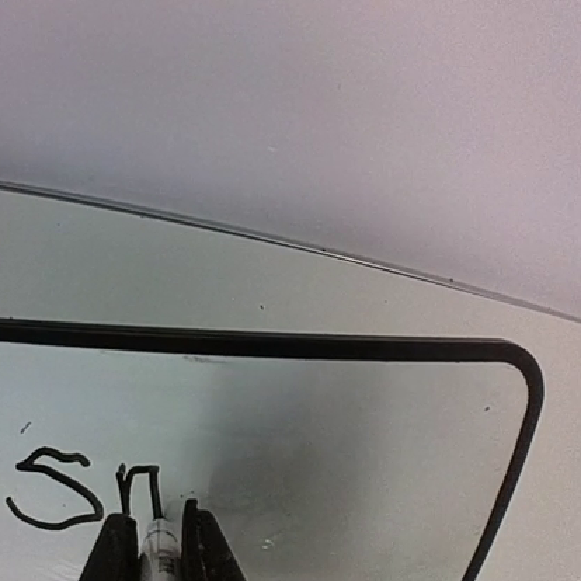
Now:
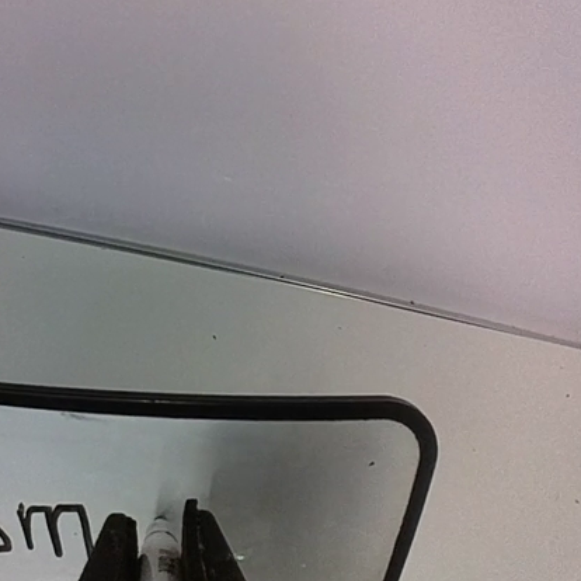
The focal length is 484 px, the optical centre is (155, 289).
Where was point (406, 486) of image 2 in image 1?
[516, 435]
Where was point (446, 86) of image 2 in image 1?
[493, 63]
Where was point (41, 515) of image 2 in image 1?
[144, 477]
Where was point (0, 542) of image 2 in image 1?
[91, 510]
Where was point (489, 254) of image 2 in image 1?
[527, 234]
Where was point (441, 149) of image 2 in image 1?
[485, 126]
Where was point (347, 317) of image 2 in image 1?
[390, 291]
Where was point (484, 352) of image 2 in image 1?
[523, 331]
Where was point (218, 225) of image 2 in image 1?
[259, 196]
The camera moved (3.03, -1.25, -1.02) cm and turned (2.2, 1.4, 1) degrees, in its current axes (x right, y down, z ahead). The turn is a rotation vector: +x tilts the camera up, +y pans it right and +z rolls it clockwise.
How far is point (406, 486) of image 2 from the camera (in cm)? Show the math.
Same point in image 1: (516, 435)
Lens distortion: too large to triangulate
Estimated depth: about 12.2 cm
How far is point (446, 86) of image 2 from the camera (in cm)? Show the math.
Same point in image 1: (493, 63)
Lens distortion: too large to triangulate
Estimated depth: about 35.4 cm
